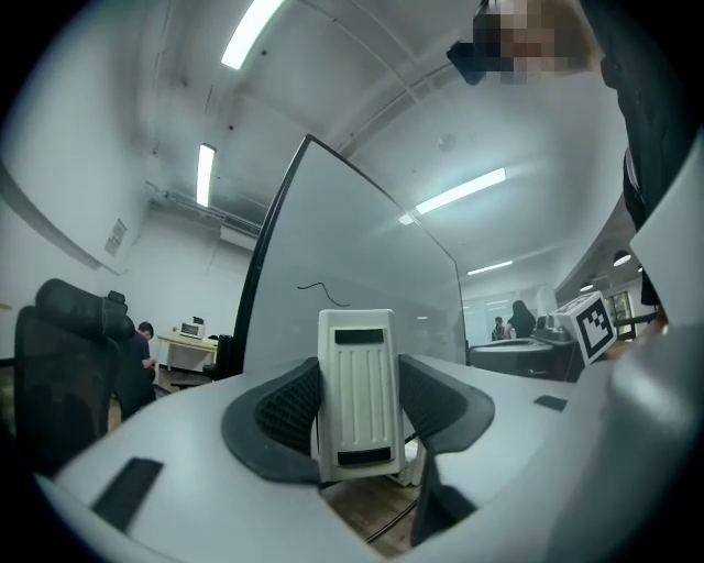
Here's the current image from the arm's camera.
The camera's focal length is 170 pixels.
Q1. Depth of pixel 231,235 from the viewer in cm?
A1. About 293 centimetres from the camera.

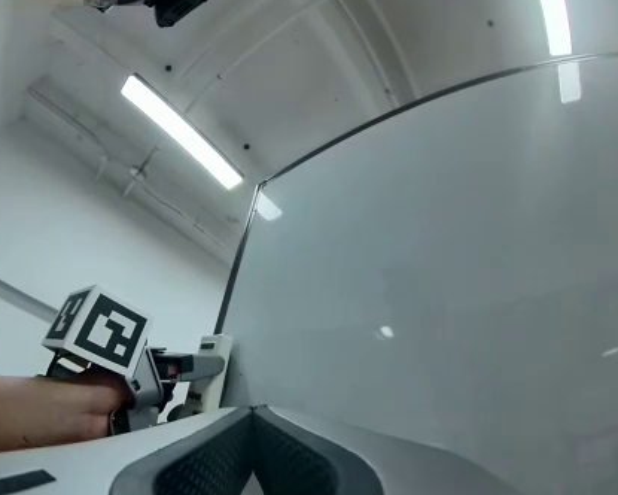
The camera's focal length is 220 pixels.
Q2. Depth of pixel 279,142 from the viewer in cm?
A2. About 227 centimetres from the camera.

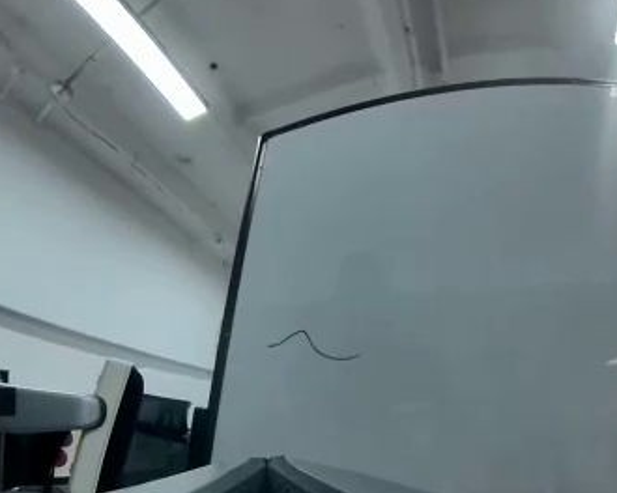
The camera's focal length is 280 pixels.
Q3. Depth of pixel 116,282 from the viewer in cm?
A3. About 242 centimetres from the camera.

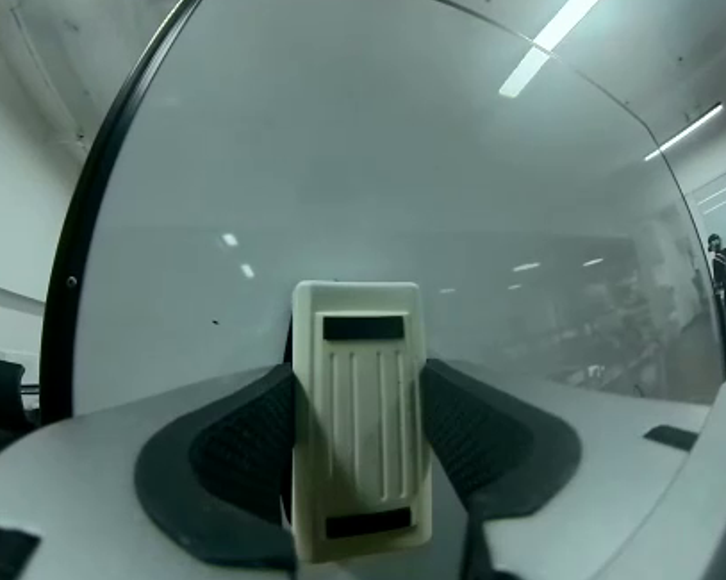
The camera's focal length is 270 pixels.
Q4. Depth of pixel 432,195 from the viewer in cm?
A4. About 18 centimetres from the camera.

